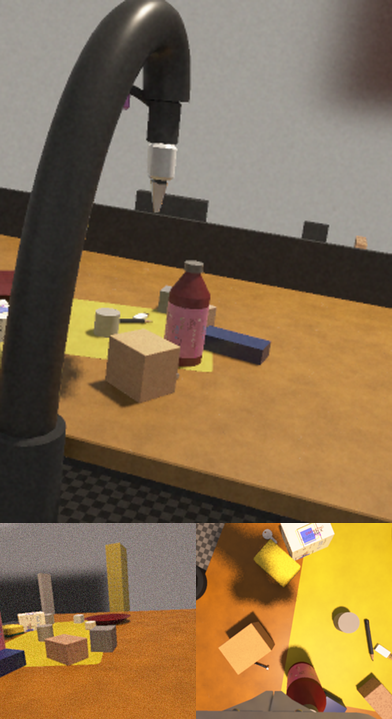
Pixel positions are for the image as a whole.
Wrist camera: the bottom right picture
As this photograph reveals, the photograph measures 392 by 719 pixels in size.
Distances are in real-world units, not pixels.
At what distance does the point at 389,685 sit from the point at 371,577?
0.25 m

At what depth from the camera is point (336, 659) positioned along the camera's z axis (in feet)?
1.27

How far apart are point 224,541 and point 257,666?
0.30m

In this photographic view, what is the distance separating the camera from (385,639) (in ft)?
1.27

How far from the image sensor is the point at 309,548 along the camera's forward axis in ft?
1.11

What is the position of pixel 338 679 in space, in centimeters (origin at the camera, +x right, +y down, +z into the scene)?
(10.2, 13.4, 39.0)

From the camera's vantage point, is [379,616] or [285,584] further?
[379,616]

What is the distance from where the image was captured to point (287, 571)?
35.2cm

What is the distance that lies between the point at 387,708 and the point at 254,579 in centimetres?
39.6

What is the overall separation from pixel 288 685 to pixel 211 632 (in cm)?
22.1

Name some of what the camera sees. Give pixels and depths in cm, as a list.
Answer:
- box [247,647]: 31.4 cm
- pencil [369,638]: 37.9 cm
- bottle [305,687]: 26.4 cm
- sponge [277,563]: 35.1 cm
- cylinder [346,622]: 34.6 cm
- bolt [262,666]: 38.0 cm

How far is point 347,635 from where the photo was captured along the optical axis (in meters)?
0.39

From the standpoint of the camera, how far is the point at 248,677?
388mm

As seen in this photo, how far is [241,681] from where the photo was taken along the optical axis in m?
0.39

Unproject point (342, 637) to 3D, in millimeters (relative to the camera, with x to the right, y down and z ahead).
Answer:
(109, 38, 387)

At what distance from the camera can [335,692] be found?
15.41 inches
